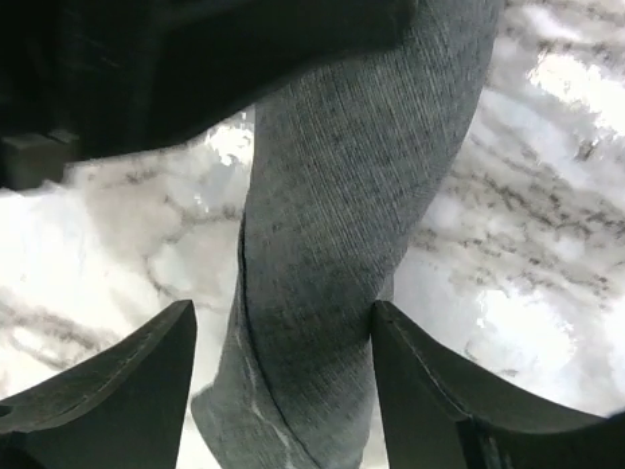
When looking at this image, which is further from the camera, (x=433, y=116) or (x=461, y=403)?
(x=433, y=116)

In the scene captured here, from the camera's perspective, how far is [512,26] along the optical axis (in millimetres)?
157

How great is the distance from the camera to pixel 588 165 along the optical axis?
163 millimetres

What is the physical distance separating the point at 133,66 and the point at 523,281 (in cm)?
15.2

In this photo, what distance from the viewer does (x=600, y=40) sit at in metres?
0.15

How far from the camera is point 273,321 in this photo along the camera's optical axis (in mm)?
152

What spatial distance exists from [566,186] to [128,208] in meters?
0.16

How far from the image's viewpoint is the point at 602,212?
16.6cm

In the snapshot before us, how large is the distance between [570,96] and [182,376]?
13.7 cm

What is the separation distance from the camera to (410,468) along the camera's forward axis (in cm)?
10.2

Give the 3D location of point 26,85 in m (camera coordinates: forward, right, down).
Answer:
(0.059, -0.032, -0.017)

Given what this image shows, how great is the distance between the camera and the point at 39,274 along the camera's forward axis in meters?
0.23

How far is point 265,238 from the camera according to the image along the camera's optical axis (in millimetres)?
150

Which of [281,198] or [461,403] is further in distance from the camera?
[281,198]

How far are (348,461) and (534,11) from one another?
151 mm

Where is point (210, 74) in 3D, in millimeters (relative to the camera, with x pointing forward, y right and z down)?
(87, -17, -26)

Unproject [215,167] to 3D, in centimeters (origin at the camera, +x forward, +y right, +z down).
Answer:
(19.2, -3.5, -2.4)

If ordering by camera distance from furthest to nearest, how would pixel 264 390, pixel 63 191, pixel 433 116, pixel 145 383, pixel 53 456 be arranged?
pixel 63 191 → pixel 264 390 → pixel 433 116 → pixel 145 383 → pixel 53 456

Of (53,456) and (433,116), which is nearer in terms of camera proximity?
(53,456)

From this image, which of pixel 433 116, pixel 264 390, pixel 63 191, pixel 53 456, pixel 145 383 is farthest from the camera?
pixel 63 191

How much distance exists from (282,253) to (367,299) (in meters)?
0.03

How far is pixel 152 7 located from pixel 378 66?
0.08 m

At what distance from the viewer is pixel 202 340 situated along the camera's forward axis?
21.6 centimetres
